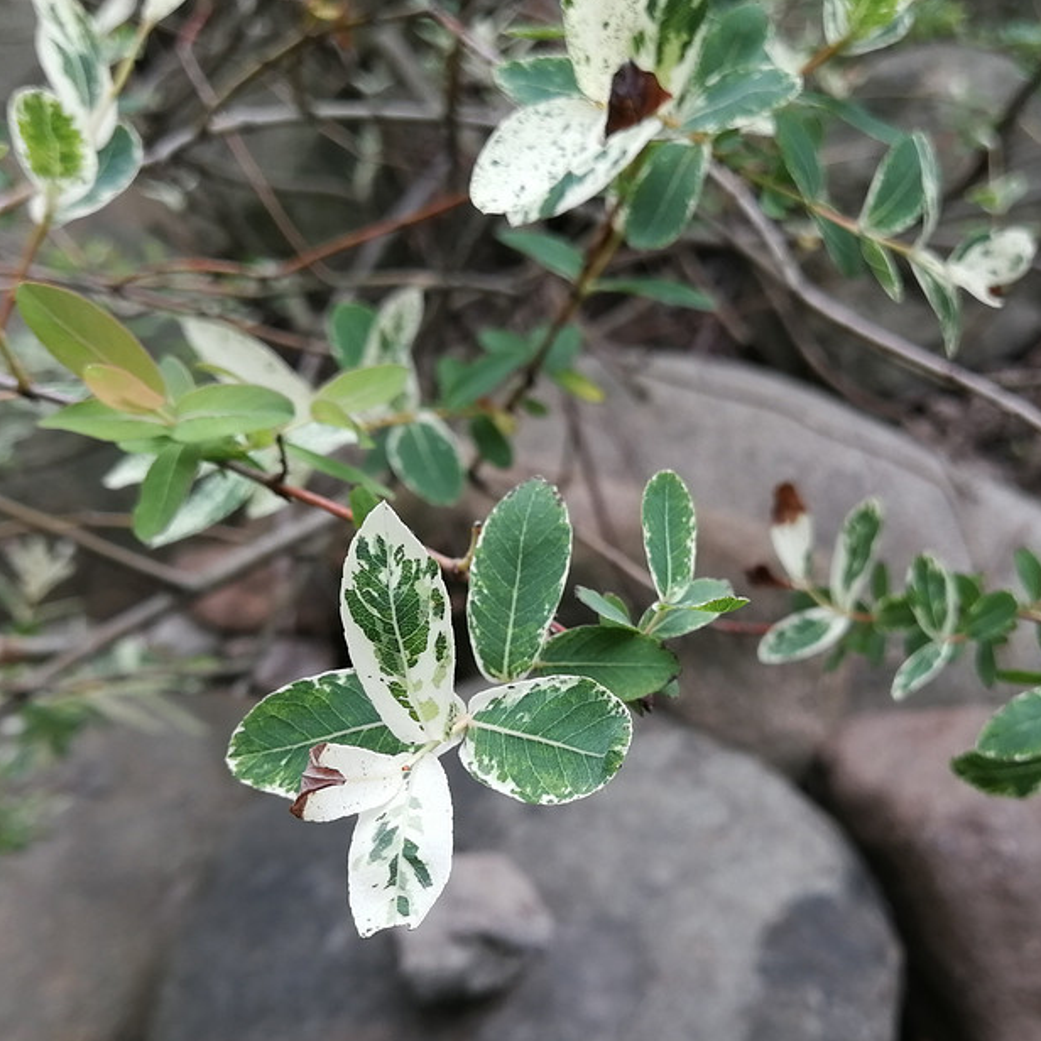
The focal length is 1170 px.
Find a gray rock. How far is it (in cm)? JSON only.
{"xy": [737, 495], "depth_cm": 57.2}
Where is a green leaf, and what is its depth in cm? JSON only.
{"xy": [399, 629], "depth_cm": 18.5}
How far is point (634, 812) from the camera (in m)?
0.49
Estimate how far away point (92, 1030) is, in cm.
51.7
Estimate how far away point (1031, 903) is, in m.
0.51
